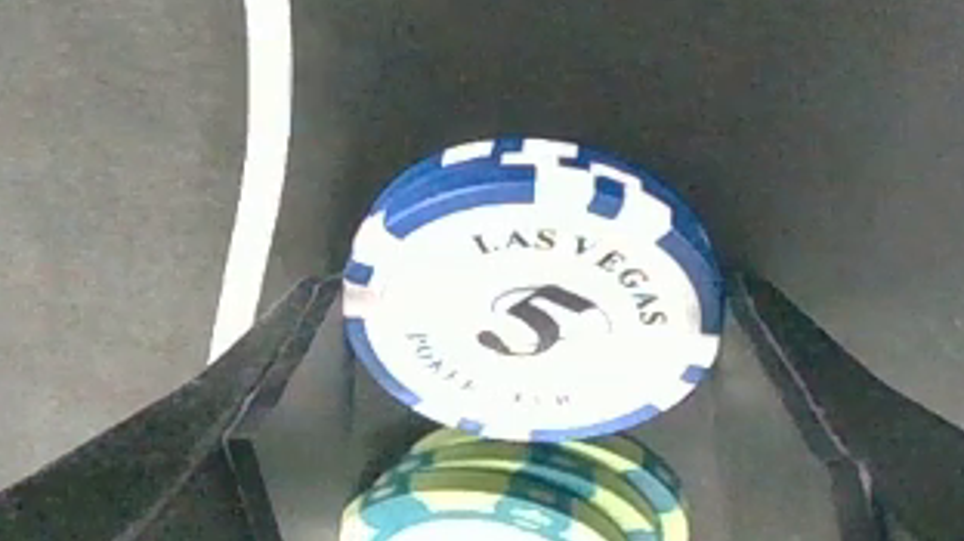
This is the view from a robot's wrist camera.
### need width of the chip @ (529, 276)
4 centimeters

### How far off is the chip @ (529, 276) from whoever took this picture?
14 centimeters

